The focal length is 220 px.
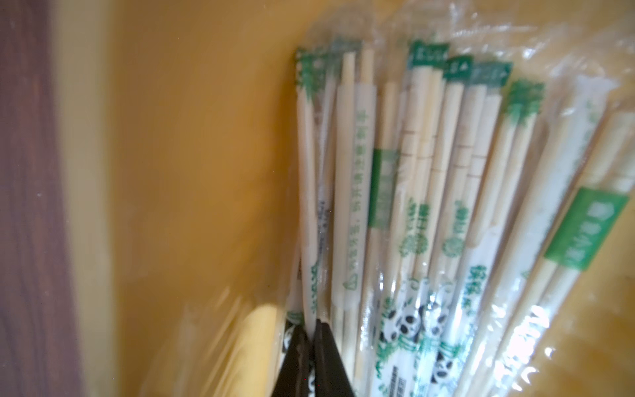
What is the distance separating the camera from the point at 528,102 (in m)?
0.07

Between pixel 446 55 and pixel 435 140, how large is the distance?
0.02m

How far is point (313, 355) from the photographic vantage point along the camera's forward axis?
7.3cm

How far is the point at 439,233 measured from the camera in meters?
0.09

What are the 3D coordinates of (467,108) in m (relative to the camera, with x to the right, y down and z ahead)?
(0.051, -0.029, 0.074)

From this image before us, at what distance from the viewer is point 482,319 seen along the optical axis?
0.321ft

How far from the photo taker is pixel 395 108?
7.6 cm

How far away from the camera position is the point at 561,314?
9.5 cm

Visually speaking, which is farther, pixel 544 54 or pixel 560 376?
pixel 560 376

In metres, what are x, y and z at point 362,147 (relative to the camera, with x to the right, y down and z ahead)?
(0.018, -0.018, 0.080)

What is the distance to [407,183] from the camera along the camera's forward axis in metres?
0.08

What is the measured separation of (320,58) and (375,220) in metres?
0.06

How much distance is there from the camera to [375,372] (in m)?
0.10

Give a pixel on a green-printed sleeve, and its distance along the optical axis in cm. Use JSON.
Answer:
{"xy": [307, 206], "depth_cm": 8.6}

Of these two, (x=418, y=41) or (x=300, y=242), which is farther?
(x=300, y=242)

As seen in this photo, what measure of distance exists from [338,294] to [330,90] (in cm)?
7.6

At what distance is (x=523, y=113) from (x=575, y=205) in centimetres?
3.9

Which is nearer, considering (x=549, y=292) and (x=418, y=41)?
(x=418, y=41)
